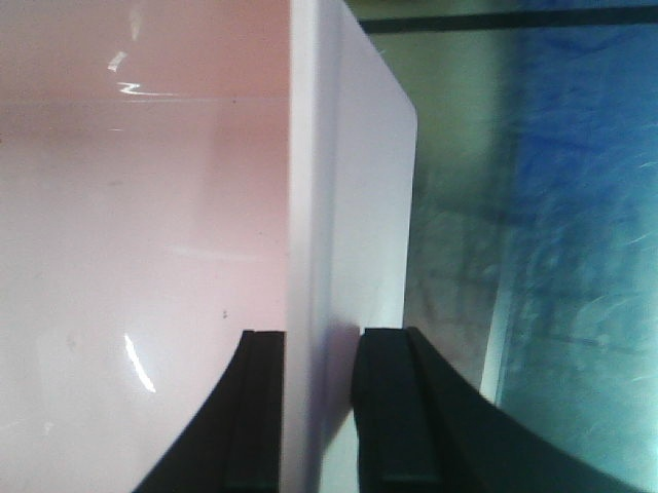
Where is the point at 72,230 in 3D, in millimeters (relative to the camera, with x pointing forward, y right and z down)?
(220, -112, 0)

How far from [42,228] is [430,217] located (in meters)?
0.214

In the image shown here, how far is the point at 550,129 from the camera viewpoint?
329 millimetres

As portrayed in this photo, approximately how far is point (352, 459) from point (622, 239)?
237 millimetres

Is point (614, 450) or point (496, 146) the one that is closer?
point (614, 450)

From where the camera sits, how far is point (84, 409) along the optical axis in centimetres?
22.2

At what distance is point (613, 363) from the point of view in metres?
0.256

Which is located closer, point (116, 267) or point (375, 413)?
point (375, 413)

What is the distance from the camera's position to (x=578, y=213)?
300 mm

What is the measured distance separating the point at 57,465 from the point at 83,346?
0.056m

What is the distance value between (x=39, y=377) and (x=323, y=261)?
7.86 inches

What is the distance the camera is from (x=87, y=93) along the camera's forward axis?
214 millimetres

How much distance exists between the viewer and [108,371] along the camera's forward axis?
0.218 metres

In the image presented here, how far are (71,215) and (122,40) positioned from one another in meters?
0.085

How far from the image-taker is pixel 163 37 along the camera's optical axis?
0.167 meters

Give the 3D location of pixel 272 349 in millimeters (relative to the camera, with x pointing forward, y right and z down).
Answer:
(99, -11, 23)

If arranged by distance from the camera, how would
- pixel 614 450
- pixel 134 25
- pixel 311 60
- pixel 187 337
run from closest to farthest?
pixel 311 60 → pixel 134 25 → pixel 187 337 → pixel 614 450

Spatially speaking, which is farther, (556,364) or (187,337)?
(556,364)

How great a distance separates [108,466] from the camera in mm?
221

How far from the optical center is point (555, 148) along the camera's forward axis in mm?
323

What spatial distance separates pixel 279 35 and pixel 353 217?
87 mm

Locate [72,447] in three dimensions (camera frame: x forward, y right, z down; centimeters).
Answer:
(22.4, -11.4, 9.5)

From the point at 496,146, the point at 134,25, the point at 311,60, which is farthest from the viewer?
the point at 496,146
